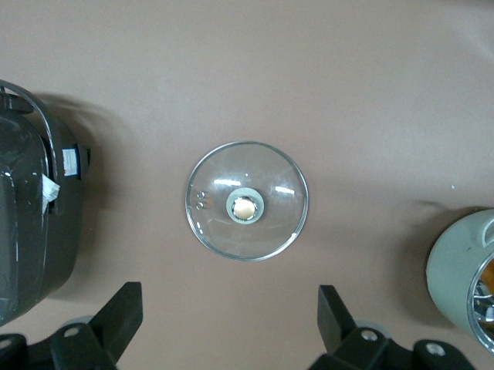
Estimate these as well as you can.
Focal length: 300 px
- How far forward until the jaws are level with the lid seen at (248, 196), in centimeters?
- approx. 38.6 cm
